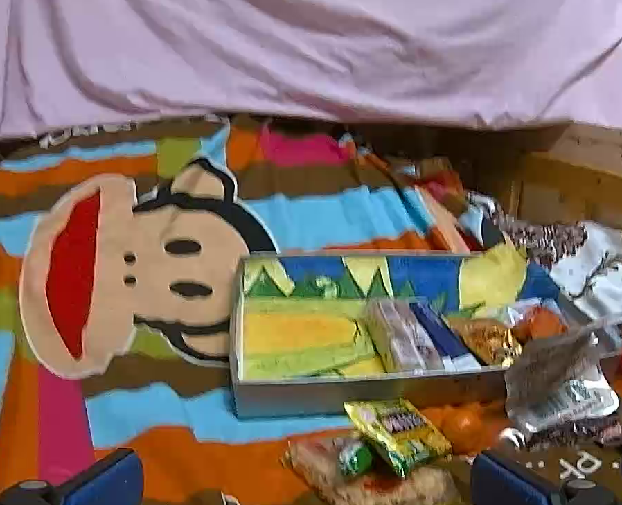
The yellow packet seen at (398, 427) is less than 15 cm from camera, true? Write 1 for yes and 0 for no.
0
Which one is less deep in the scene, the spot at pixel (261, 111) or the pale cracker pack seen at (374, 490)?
The pale cracker pack seen at (374, 490).
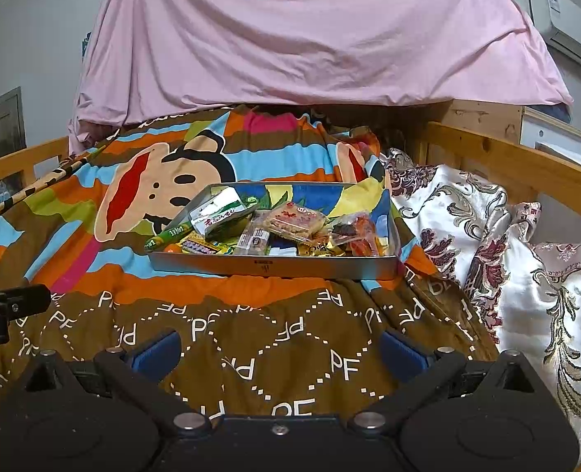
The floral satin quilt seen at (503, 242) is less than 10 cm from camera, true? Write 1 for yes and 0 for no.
0
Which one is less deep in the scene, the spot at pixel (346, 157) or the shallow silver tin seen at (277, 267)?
The shallow silver tin seen at (277, 267).
